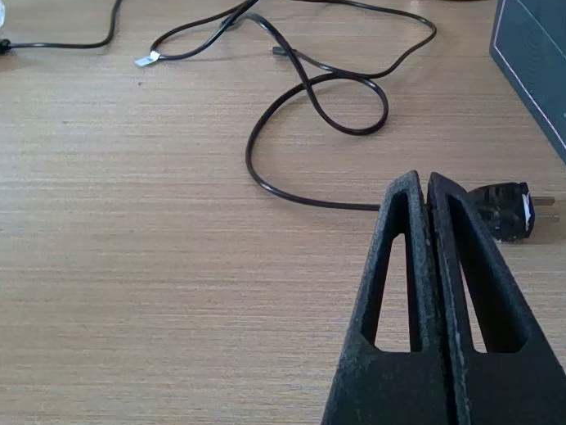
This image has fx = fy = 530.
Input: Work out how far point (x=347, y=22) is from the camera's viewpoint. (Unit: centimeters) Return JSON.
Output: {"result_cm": 44.4}
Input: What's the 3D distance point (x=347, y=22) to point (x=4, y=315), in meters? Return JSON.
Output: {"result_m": 0.324}
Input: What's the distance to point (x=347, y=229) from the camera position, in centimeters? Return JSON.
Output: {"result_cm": 29.7}
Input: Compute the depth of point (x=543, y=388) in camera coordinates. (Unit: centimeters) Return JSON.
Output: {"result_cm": 7.1}
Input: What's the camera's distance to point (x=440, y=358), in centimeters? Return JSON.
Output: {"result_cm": 7.9}
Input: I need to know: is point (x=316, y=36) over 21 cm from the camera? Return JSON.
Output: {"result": true}
